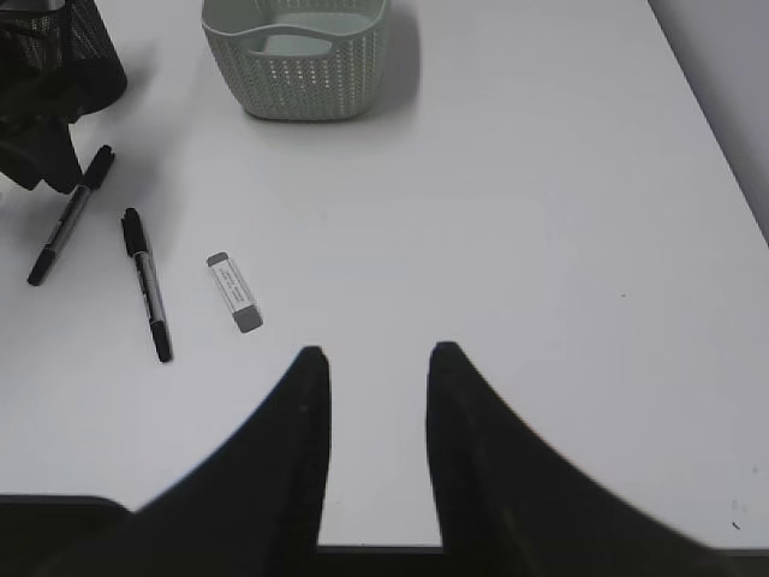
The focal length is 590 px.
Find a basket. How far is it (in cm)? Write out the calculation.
Position in the image: (294, 59)
Edge pixels: (216, 60), (383, 60)
Size in pixels = 383 - 216 = 167 px
Real size ~ 13.3 cm
Distance from the camera = focal length * real size / size in pixels = 590 * 13.3 / 167 = 47.0 cm
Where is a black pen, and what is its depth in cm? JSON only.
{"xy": [137, 245], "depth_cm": 42.3}
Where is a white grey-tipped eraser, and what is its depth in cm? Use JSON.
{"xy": [236, 293], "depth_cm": 39.2}
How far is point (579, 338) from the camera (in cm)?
37.6
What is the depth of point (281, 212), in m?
0.449
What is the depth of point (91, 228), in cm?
44.4
